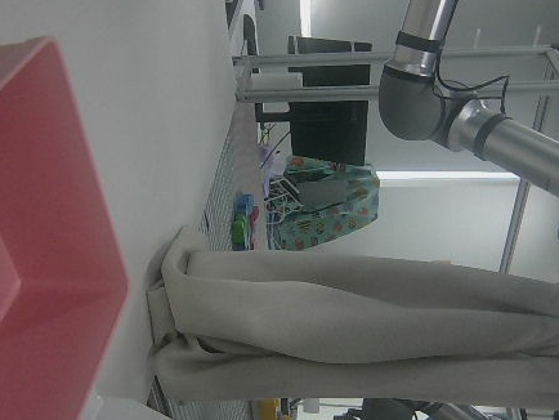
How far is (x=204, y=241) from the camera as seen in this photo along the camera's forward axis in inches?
41.90

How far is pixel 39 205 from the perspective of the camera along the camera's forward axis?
47.3 cm

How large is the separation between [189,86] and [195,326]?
0.484m

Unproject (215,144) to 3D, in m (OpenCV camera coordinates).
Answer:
(-0.149, -0.152, 1.379)

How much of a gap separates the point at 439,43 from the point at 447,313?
47.1 cm

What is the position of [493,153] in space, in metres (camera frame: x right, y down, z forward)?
(0.390, -0.102, 1.101)

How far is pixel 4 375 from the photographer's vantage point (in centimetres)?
45.2

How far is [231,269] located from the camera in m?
0.935

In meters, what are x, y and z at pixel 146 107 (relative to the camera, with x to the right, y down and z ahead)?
(-0.199, -0.153, 0.882)

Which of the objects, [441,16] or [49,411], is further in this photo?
[441,16]

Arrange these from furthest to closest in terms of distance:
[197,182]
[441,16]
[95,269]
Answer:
[197,182], [441,16], [95,269]

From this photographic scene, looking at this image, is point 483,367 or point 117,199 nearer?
point 117,199

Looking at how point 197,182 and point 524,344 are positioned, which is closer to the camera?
point 524,344

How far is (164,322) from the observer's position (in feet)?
2.966

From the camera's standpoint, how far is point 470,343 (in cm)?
89.0

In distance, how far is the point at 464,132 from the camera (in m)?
1.125

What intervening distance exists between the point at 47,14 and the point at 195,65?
2.008ft

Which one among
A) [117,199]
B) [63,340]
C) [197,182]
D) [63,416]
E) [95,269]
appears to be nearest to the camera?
[63,416]

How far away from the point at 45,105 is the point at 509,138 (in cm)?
87.6

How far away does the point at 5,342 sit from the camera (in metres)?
0.479

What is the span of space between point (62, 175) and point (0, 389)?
6.65 inches

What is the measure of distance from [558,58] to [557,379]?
112.2cm

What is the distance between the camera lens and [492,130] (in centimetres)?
110.0
